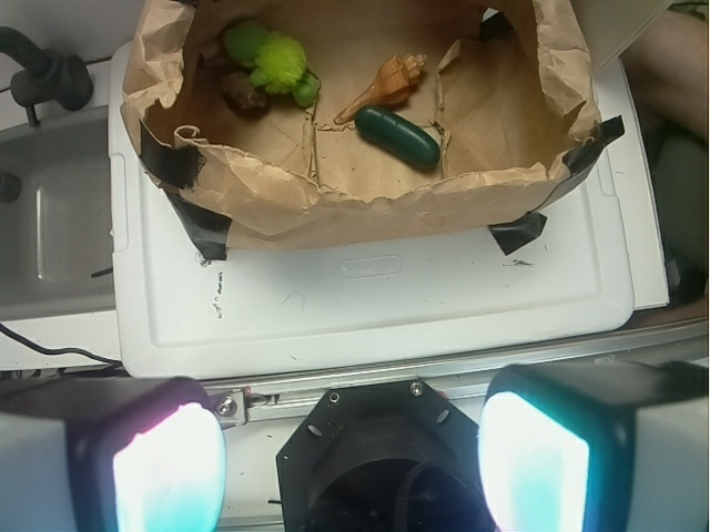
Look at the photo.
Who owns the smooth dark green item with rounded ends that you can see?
I can't tell who owns it from a photo.
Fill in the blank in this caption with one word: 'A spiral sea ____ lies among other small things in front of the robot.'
Shell
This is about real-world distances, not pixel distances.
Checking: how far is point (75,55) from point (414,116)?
about 11.9 inches
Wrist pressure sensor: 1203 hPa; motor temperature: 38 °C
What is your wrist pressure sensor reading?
My wrist pressure sensor reads 1203 hPa.
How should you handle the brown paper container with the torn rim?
Hold it gently by a sturdy part, since the paper could tear further.
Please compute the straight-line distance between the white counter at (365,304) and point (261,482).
about 6.3 inches
